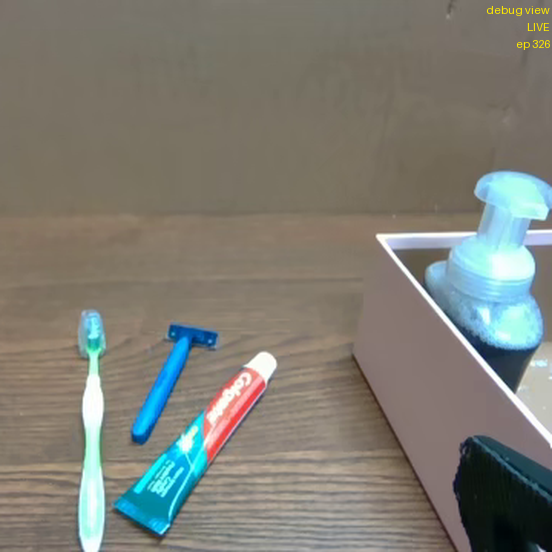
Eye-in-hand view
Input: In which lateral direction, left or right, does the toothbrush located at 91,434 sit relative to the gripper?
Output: left
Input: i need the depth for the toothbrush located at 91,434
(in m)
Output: 0.304
